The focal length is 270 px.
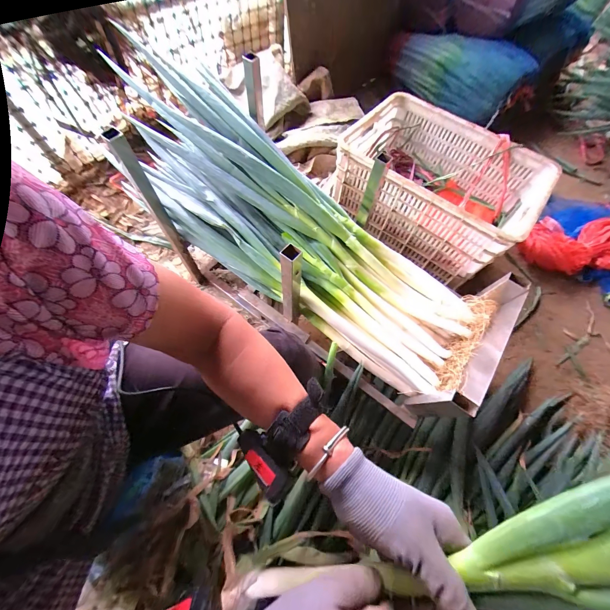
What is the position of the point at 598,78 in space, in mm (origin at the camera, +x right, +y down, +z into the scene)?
(1174, -904, 1068)

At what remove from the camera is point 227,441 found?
0.617 m

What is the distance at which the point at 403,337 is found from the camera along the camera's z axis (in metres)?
0.568

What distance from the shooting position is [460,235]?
0.670 metres

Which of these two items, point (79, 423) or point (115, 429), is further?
point (115, 429)

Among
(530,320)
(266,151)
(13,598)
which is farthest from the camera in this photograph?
(530,320)

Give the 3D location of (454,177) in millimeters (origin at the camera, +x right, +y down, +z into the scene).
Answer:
(480, -409, 855)

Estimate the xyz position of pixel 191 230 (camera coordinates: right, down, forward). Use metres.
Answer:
(-0.245, -0.161, 0.577)

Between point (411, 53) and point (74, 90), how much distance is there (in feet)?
3.933

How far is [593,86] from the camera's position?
3.610 ft

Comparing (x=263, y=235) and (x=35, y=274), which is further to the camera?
(x=263, y=235)

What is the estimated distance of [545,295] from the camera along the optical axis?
882mm

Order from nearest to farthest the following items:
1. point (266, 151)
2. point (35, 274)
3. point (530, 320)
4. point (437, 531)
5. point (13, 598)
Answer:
1. point (35, 274)
2. point (437, 531)
3. point (13, 598)
4. point (266, 151)
5. point (530, 320)

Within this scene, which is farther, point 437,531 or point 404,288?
point 404,288

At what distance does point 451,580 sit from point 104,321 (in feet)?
1.020

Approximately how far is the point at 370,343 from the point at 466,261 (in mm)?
393

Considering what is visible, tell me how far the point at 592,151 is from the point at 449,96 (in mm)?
781

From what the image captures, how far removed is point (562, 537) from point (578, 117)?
1.781 meters

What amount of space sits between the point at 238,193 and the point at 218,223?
0.277 ft

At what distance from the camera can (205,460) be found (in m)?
0.573

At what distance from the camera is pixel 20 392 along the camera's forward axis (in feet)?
0.596

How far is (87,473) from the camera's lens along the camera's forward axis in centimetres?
31.4

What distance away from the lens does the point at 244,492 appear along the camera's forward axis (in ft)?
1.826
